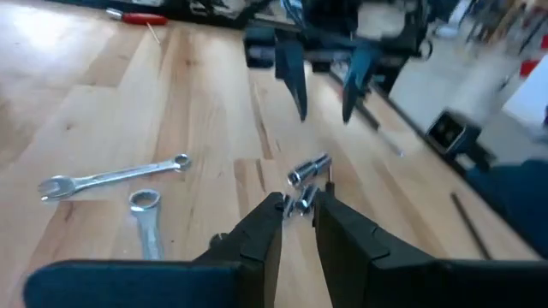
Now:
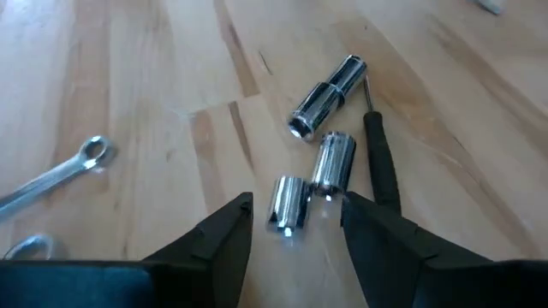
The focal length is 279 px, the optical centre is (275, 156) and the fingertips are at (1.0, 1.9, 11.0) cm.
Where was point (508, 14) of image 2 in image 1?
[407, 158]
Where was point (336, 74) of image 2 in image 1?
[316, 160]
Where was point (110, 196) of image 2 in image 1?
[185, 184]
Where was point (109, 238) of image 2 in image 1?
[184, 203]
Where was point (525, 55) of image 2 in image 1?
[411, 179]
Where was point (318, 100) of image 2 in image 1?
[305, 168]
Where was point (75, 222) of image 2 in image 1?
[165, 191]
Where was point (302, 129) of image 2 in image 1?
[294, 180]
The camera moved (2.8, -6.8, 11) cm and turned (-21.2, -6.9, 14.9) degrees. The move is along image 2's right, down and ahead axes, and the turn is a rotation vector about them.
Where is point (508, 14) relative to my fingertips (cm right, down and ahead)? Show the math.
Match in image 1: (407, 158)
Lens distortion: small
Without the rotation = (407, 158) rotated by (21.2, 6.9, -14.9) degrees = (447, 1)
Parallax in x = 447 − 508 = -61 px
Pixels from centre = 447 − 275 = 172 px
Depth = (focal length × move right − pixels from centre × move ahead) ÷ parallax = (279 × 2.8 − 172 × 11) ÷ (-61) = (781.2 − 1892) ÷ (-61) = -1110.8 ÷ (-61) = 18.2 cm
Right of the camera ≈ 15.4 cm
Down from the camera ≈ -9.4 cm
Offset = (right, down, depth) − fingertips = (15.4, -9.4, 18.2) − (1.0, 1.9, 11.0) = (14.4, -11.3, 7.2) cm
If I closed now, would that point be between the fingertips? no
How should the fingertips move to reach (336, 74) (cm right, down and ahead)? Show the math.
Match in image 1: (316, 160)
Lens distortion: small
Without the rotation = (316, 160) rotated by (21.2, 6.9, -14.9) degrees = (341, 35)
Parallax in y = 35 − 74 = -39 px
Pixels from centre = 35 − 156 = -121 px
Depth = (focal length × move down − pixels from centre × move ahead) ÷ parallax = (279 × (-6.8) − (-121) × 11) ÷ (-39) = (-1897.2 − (-1331)) ÷ (-39) = -566.2 ÷ (-39) = 14.5 cm
Right of the camera = (x − centre x) × depth ÷ focal length = (336 − 275) × 14.5 ÷ 279 = 3.2 cm
Down from the camera = (y − centre y) × depth ÷ focal length = (74 − 156) × 14.5 ÷ 279 = -4.3 cm
Offset = (right, down, depth) − fingertips = (3.2, -4.3, 14.5) − (1.0, 1.9, 11.0) = (2.2, -6.2, 3.5) cm
If I closed now, would that point be between the fingertips? no
